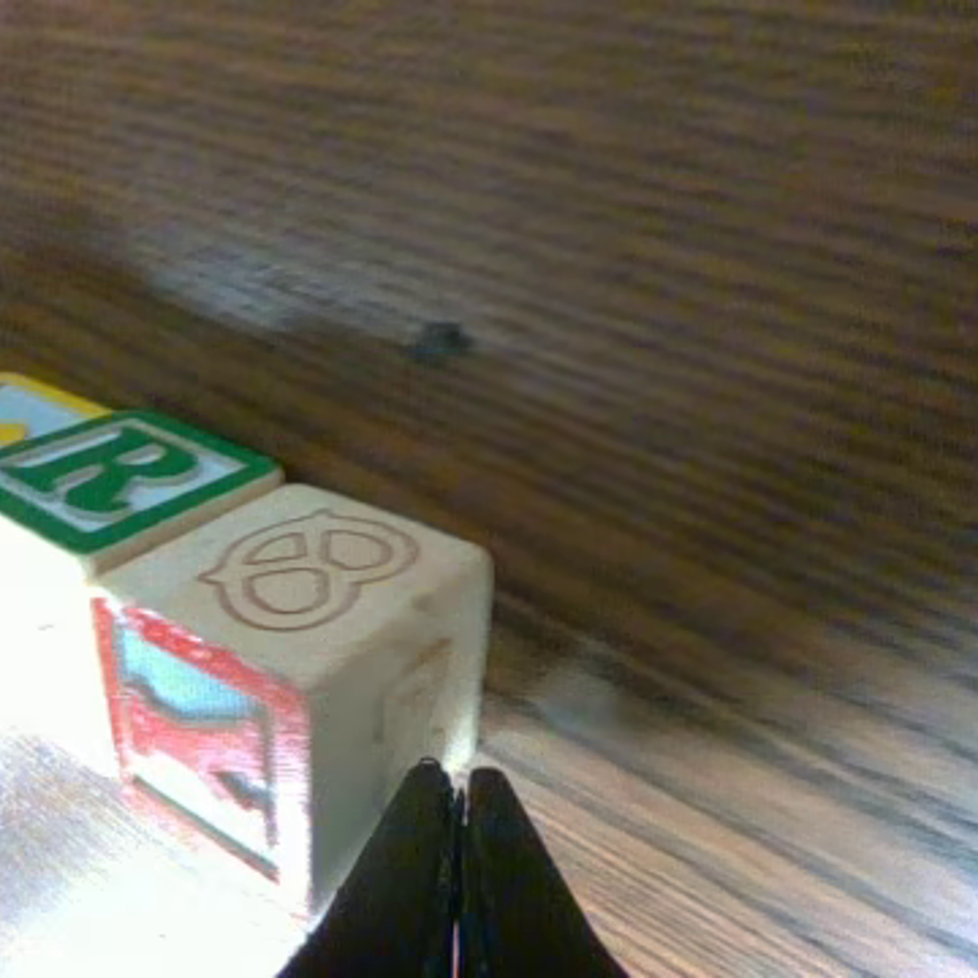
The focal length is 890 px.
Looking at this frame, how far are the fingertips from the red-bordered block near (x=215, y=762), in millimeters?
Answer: 25 mm.
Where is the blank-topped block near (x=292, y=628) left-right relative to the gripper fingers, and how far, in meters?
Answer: Left 0.015 m.
